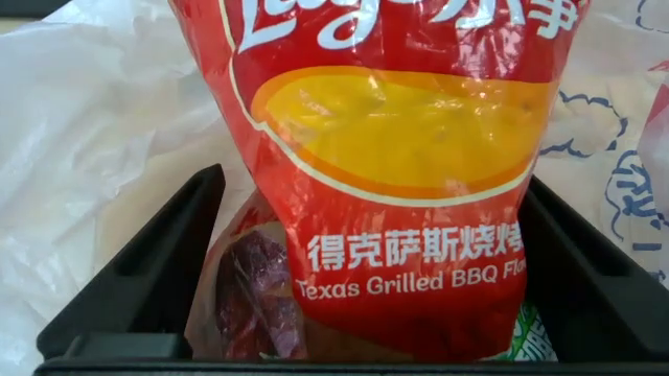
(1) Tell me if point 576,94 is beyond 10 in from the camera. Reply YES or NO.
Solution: NO.
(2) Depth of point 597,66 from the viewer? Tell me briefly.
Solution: Its depth is about 6.9 in.
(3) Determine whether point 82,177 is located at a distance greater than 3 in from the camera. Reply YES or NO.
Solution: YES.
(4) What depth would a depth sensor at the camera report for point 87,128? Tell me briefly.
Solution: That's 5.0 in.
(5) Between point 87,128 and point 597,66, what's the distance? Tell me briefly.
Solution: Best guess: 9.4 in.
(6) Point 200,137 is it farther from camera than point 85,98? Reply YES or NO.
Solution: YES.
